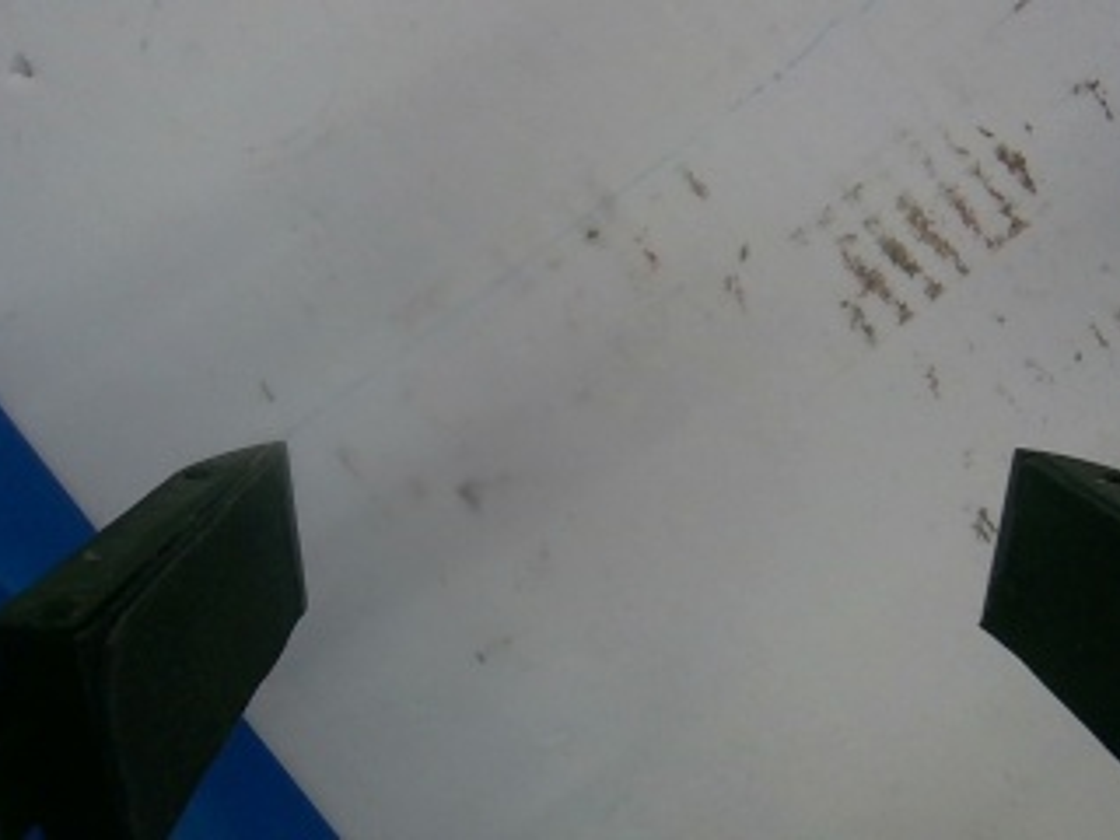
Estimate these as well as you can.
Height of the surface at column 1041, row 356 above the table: 0.0 cm
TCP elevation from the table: 8.8 cm
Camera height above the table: 20.0 cm
